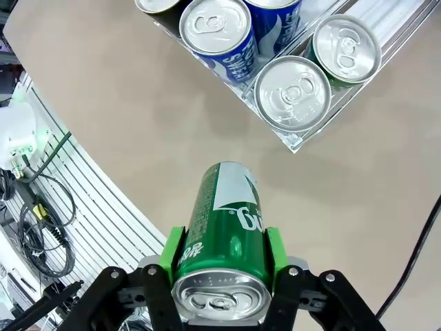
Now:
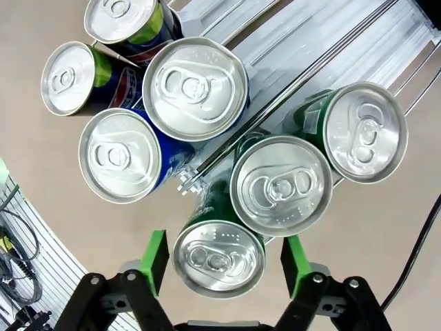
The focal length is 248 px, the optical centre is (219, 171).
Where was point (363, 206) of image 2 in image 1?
[396, 125]
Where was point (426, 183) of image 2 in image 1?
out of view
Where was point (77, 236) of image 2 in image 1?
[129, 171]
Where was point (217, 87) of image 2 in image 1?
out of view
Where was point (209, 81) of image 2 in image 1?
out of view
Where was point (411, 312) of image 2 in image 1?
out of view
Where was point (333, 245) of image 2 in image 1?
[375, 162]
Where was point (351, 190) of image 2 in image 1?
[384, 110]
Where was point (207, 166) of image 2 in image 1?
hidden
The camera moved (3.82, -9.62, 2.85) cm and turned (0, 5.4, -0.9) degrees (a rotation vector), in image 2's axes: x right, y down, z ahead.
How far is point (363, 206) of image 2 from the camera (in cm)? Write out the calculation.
Match in image 1: (396, 125)
Lens distortion: too large to triangulate
Estimated depth ≈ 25.2 cm
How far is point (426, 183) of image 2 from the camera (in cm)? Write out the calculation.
Match in image 1: out of view, so can't triangulate
Estimated depth ≈ 23.7 cm
